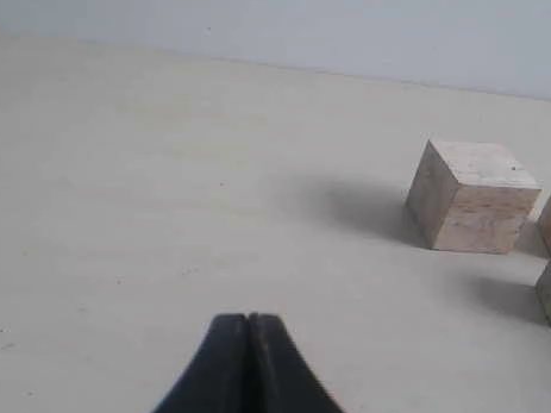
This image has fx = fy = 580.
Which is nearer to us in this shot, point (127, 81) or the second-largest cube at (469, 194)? The second-largest cube at (469, 194).
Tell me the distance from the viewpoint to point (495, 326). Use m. 0.384 m.
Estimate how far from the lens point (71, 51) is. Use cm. 64.7 cm.
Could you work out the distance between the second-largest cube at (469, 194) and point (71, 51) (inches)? 18.1 in.
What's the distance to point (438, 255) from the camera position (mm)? 435 mm.
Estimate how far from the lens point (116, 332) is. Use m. 0.335 m.
